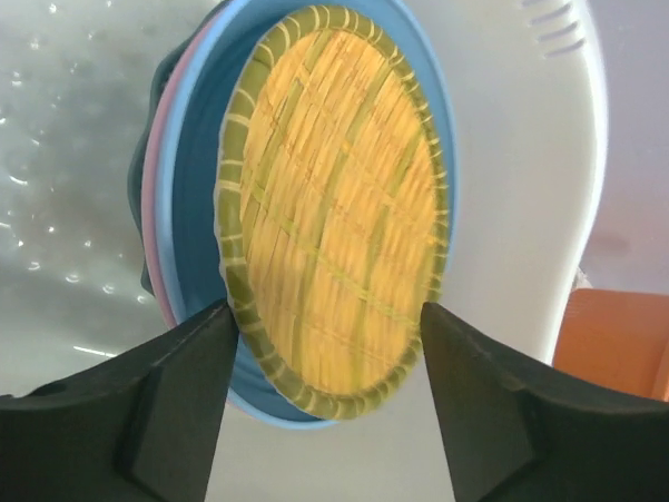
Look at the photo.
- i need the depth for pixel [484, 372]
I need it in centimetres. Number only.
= 8.7
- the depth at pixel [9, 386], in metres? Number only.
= 0.196
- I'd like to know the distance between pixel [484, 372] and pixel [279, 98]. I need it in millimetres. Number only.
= 121
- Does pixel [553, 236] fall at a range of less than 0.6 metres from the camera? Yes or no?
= Yes.
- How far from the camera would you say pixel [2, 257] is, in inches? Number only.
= 7.5
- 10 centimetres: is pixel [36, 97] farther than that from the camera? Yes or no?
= Yes.
